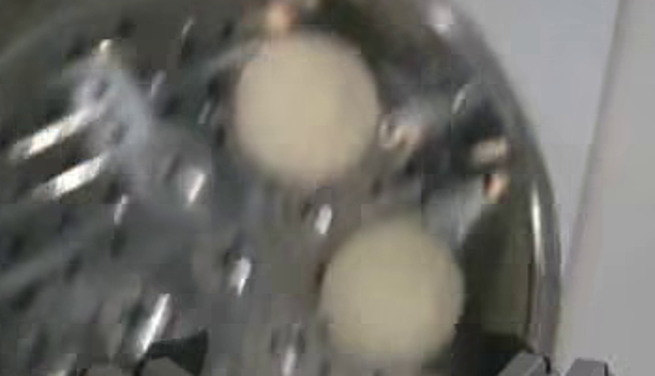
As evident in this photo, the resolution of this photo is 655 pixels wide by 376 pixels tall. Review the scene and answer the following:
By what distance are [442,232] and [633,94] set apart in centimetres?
36.8

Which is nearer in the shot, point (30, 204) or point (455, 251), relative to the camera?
point (30, 204)

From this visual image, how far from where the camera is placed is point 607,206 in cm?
57.4

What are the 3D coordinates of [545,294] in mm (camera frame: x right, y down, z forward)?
(108, 53, 309)

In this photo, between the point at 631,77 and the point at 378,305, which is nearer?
the point at 378,305

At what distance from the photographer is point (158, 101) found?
0.308 meters

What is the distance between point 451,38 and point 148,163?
0.161 m

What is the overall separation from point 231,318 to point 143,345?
44mm

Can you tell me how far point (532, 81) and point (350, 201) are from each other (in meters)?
0.321

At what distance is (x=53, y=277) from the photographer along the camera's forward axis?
0.922 feet

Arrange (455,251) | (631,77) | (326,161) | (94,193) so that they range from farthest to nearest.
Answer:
(631,77) → (455,251) → (94,193) → (326,161)

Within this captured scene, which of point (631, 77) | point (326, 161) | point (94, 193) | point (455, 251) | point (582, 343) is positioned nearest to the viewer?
point (326, 161)

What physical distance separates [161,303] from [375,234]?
114 mm

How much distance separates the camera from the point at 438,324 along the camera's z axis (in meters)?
0.306

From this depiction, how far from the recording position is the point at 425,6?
0.966 ft

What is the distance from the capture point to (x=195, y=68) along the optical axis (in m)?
0.316

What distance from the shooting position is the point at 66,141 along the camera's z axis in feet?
0.958

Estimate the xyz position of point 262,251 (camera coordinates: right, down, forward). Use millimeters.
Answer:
(-33, 33, 315)

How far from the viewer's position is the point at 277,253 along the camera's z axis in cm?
31.7

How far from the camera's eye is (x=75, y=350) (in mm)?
279

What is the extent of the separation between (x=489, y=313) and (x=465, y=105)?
108mm

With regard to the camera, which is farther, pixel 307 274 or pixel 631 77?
pixel 631 77

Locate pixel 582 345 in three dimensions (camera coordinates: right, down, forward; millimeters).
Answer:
(223, 138, 543)
